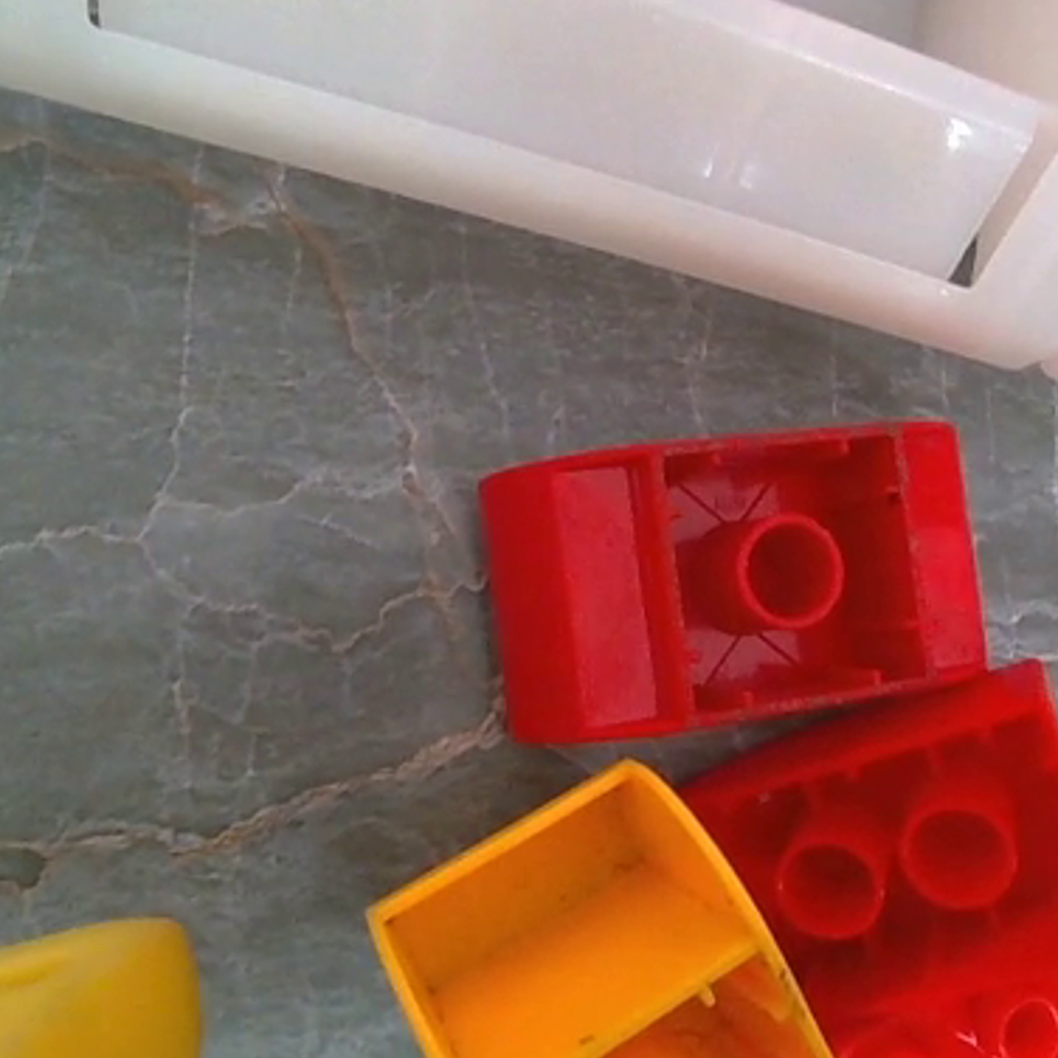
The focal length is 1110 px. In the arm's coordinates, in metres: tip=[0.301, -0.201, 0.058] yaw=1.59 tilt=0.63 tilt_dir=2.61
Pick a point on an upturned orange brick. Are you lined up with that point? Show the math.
Upturned orange brick: pixel (617, 1014)
Going straight down, the gripper lands at: (642, 952)
Error right in the picture ≈ -0.003 m
Error up in the picture ≈ -0.005 m
Picture right, in the arm's axes = (cos(yaw), sin(yaw)) = (cos(1.59), sin(1.59)) = (-0.019, 1.000)
Picture up, in the arm's axes = (-sin(yaw), cos(yaw)) = (-1.000, -0.019)
Move = error right · picture right + error up · picture up = -0.003 · (-0.019, 1.000) + (-0.005) · (-1.000, -0.019) = (0.005, -0.003) m
New position = tip + move = (0.301, -0.201) + (0.005, -0.003) = (0.306, -0.204) m
Length of the move = √(0.005² + (-0.003)²) = 0.006 m
Lined up (within 0.02 m)? 0.006 < 0.02, so yes
